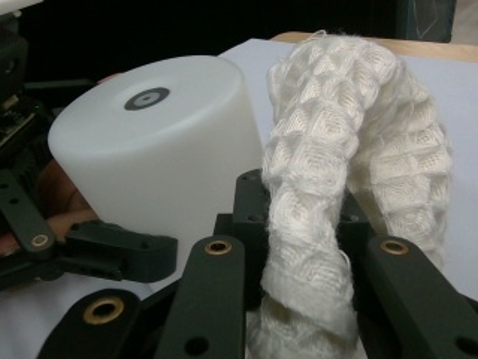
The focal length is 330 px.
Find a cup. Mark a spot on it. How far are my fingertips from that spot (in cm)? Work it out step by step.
Where the fingertips would meet: at (286, 198), depth ~ 11.2 cm
Cup: at (154, 142), depth ~ 11.1 cm
Forward = object depth - fingertip depth = 11.1 - 11.2 = -0.1 cm
Right of the fingertips ~ -4.5 cm
Down from the fingertips ~ -1.9 cm
Distance = sqrt(forward**2 + right**2 + down**2) = sqrt((-0.1)**2 + (-4.5)**2 + (-1.9)**2) = 4.9 cm
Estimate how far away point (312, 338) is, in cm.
6.6
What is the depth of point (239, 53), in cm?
52.1
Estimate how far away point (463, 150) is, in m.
0.24
